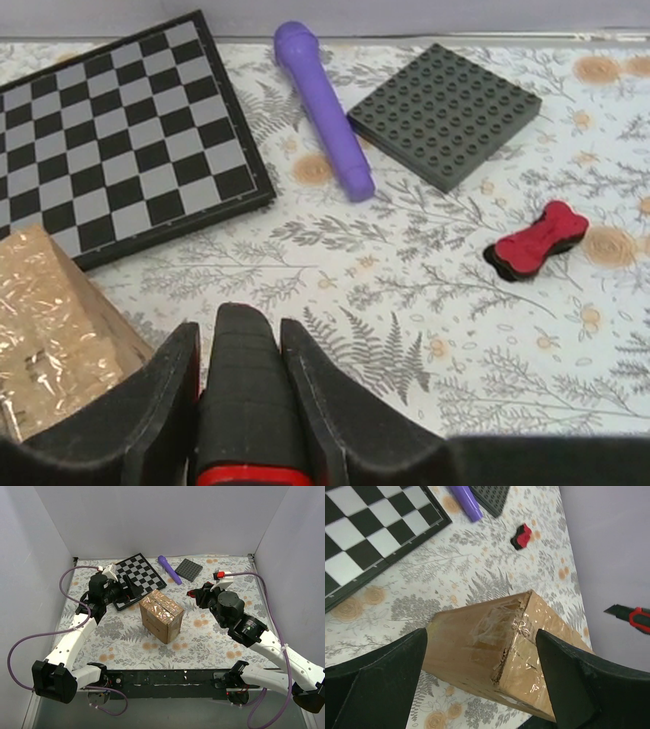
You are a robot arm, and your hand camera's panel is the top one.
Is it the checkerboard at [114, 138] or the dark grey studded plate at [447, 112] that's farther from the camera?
the checkerboard
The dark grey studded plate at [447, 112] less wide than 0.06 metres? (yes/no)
no
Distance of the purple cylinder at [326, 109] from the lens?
about 0.558 metres
